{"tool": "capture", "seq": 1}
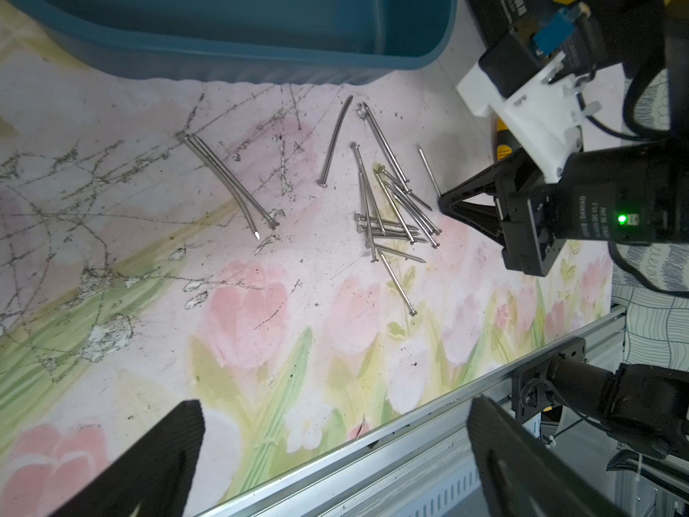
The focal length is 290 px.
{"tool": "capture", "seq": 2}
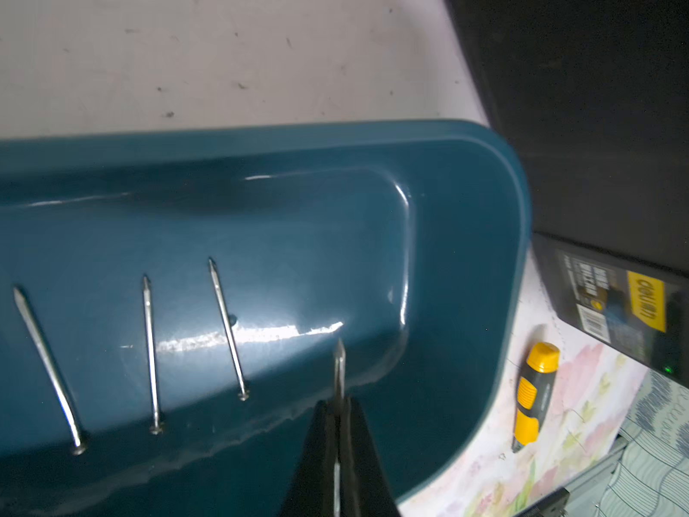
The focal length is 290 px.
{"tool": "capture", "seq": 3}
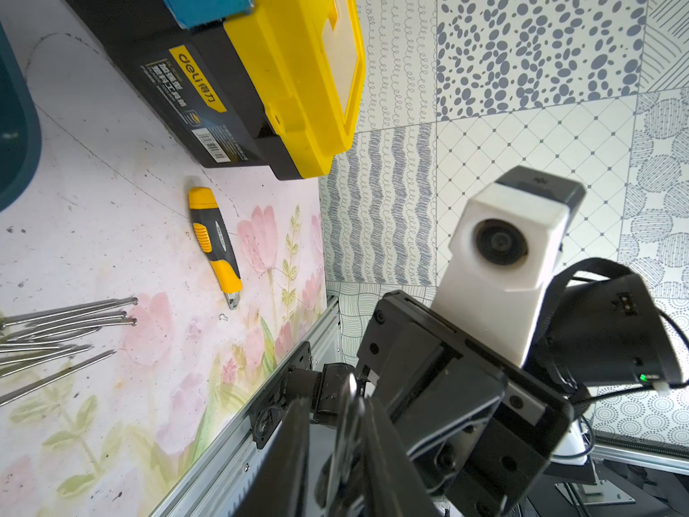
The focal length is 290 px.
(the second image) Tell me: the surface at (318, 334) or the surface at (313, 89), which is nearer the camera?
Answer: the surface at (313, 89)
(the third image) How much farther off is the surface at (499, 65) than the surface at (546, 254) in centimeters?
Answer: roughly 47.6 centimeters
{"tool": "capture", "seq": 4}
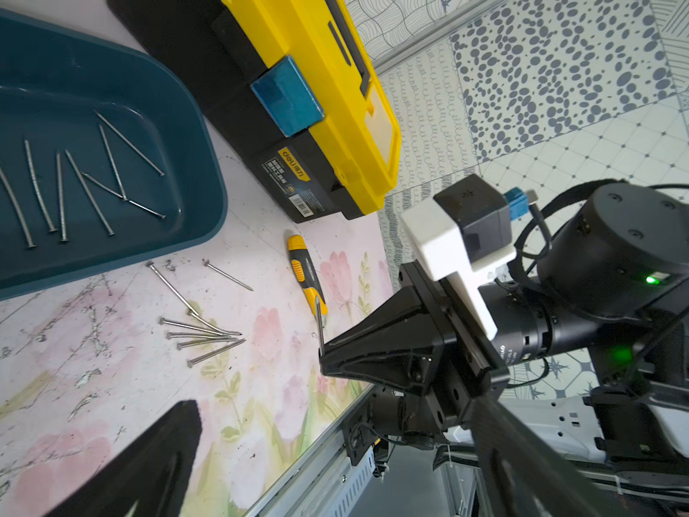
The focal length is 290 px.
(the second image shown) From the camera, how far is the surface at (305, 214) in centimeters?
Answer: roughly 14.0 centimeters
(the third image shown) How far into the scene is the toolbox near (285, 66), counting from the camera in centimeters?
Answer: roughly 20.6 centimeters
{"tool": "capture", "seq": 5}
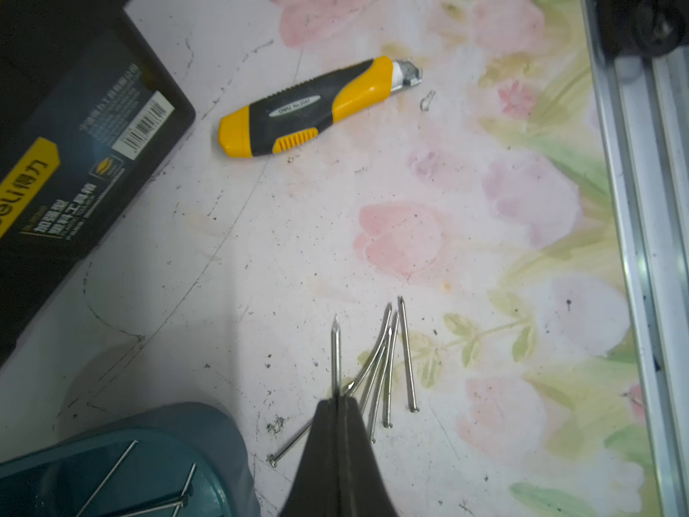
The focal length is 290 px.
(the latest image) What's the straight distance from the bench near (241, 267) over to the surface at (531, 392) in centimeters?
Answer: roughly 22.8 centimeters
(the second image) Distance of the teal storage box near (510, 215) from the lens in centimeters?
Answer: roughly 11.7 centimeters
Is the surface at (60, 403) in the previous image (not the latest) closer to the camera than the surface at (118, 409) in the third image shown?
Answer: yes
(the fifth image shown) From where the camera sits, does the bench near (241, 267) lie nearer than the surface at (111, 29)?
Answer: no
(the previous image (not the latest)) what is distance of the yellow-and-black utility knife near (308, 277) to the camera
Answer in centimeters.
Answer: roughly 45.9 centimeters
